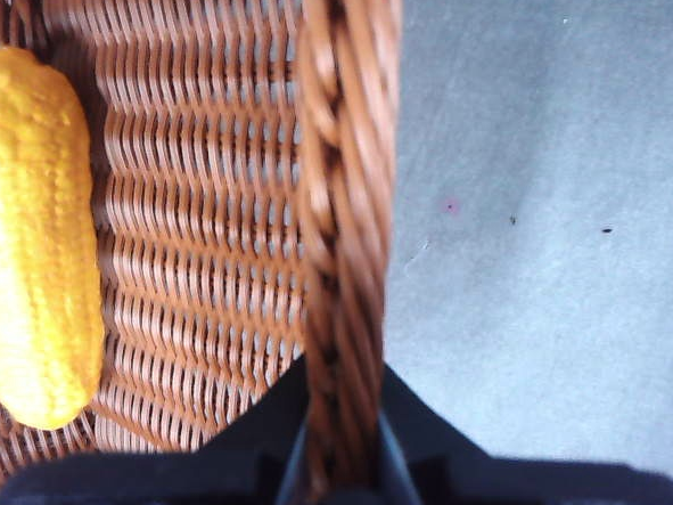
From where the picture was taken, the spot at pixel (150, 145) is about 188 millimetres away.
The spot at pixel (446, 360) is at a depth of 322 millimetres.
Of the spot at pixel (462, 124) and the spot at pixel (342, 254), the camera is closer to the spot at pixel (342, 254).
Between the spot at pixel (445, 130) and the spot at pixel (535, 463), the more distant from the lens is the spot at pixel (445, 130).
